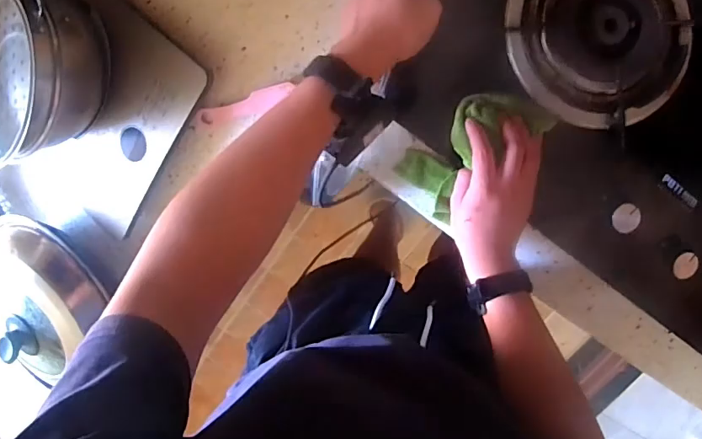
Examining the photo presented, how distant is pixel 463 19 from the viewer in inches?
36.49

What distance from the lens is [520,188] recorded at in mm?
522

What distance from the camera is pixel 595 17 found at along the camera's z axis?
1.523 feet

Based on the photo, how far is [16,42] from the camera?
0.507m

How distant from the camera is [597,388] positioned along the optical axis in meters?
1.367

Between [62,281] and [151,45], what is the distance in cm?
33.1

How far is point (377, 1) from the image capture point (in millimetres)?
421

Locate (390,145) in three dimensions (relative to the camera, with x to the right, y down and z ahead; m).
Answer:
(0.046, -0.085, 0.591)

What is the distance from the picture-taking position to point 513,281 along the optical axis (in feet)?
1.694

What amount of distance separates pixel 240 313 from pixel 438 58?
38.58 inches

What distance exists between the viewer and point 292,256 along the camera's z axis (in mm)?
1456

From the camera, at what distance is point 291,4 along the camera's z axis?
57.1 centimetres

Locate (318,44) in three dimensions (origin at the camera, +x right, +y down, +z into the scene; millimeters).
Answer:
(-40, -202, 580)

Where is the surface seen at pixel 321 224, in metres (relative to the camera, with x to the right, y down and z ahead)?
(-0.079, 0.015, 1.421)
